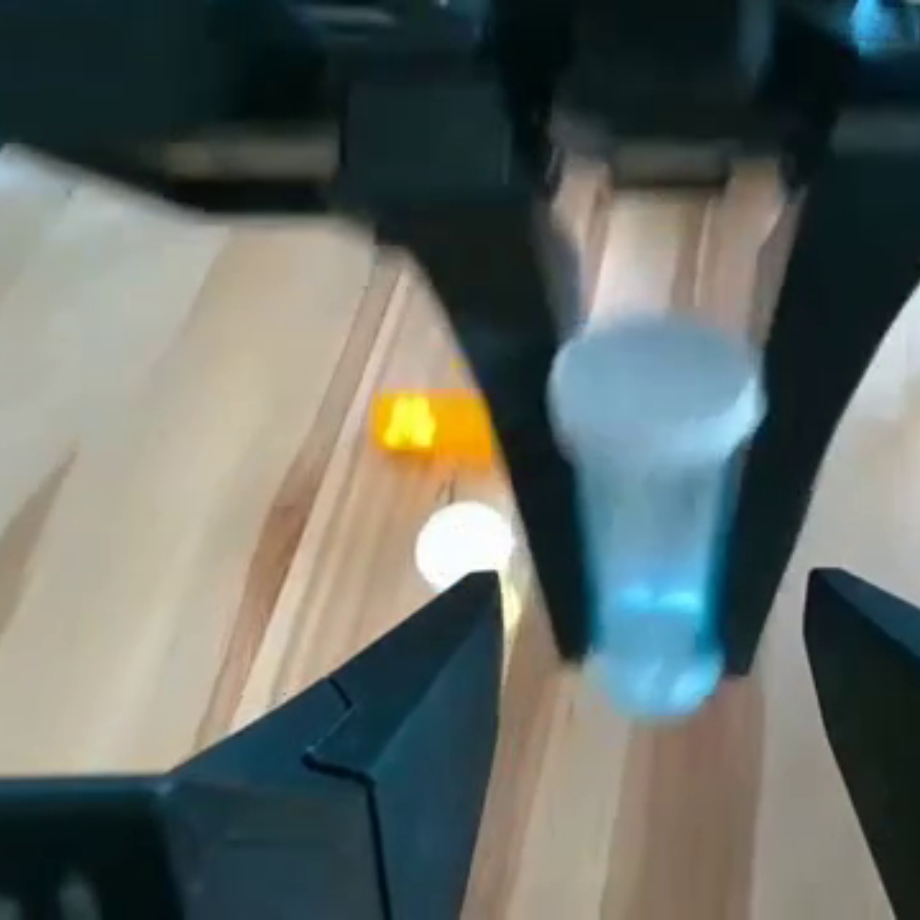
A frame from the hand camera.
If the image were mistakenly rotated 180 degrees, which side of centre would the white cap located at (x=655, y=379) land on, left or right? Left
With the camera held level facing north, which way from centre lies the white cap located at (x=655, y=379), west or east? East
